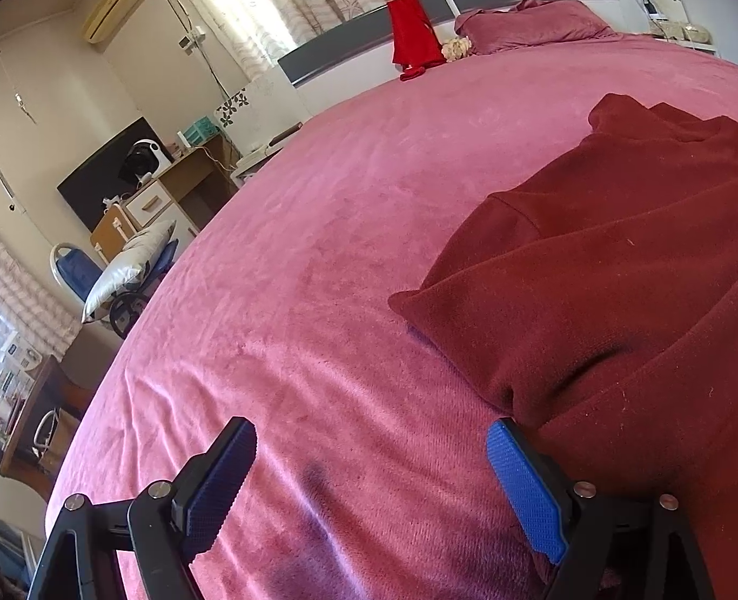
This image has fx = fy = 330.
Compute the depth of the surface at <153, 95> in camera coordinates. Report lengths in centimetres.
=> 168.5 cm.
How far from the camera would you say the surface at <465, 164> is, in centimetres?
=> 28.0 cm.
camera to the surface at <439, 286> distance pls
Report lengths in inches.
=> 6.2 in.
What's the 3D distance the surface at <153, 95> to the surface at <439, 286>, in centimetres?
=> 267.7 cm.
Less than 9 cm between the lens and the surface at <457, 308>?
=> No.
